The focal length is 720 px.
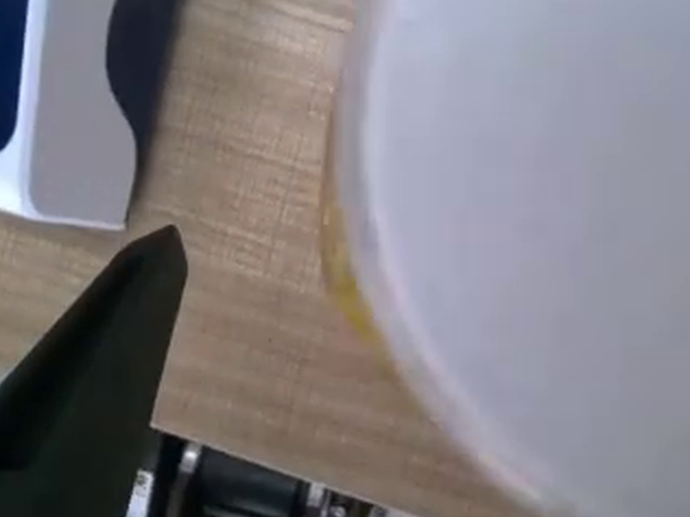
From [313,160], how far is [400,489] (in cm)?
10.3

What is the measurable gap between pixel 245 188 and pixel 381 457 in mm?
92

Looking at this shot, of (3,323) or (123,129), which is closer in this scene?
(123,129)

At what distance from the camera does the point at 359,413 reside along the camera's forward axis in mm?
218

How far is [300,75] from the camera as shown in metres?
0.215

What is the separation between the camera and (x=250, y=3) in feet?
0.710

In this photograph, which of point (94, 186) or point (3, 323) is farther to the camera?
point (3, 323)

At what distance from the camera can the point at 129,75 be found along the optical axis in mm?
198

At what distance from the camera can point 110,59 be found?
184 millimetres

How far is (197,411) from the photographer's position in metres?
0.230

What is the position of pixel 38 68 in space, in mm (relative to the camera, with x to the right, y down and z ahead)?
(-66, -41, 163)

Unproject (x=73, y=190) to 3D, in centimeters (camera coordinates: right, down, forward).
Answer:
(-6.7, -1.7, 18.5)

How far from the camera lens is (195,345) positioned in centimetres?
22.8

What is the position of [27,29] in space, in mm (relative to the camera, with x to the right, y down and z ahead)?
(-67, -49, 161)

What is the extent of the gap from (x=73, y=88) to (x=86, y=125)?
1.1cm

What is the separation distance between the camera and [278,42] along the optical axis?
21.6 cm

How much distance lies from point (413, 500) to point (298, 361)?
5.6cm

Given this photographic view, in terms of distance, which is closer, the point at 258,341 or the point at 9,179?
the point at 9,179

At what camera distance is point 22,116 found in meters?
0.165

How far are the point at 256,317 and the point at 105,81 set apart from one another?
0.080 metres
